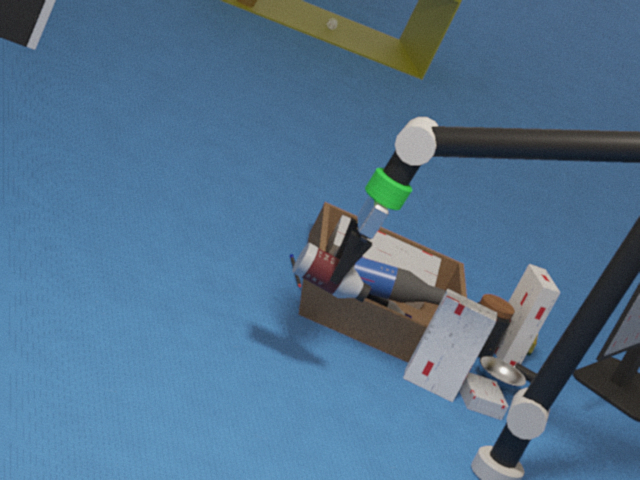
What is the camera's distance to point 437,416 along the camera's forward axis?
301.6 cm

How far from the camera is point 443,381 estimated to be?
308.5cm

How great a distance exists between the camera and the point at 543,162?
4.751 m

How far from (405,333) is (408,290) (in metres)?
0.084

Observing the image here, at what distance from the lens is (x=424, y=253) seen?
3404 millimetres

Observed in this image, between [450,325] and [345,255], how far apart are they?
321mm

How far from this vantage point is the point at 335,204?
3.735 meters

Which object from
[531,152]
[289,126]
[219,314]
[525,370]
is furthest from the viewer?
[289,126]

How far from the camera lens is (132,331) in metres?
2.796

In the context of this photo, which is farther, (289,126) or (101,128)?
(289,126)

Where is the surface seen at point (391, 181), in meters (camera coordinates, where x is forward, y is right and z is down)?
(2.790, 0.111, -0.091)

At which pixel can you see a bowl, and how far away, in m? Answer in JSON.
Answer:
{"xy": [501, 373], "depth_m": 3.287}

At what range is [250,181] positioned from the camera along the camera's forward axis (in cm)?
363.3

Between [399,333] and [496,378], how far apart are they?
205 mm

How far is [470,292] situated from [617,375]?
0.343 meters

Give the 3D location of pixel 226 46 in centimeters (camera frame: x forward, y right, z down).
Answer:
(441.3, -22.9, -47.5)

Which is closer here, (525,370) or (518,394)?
(518,394)

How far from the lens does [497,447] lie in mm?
2869
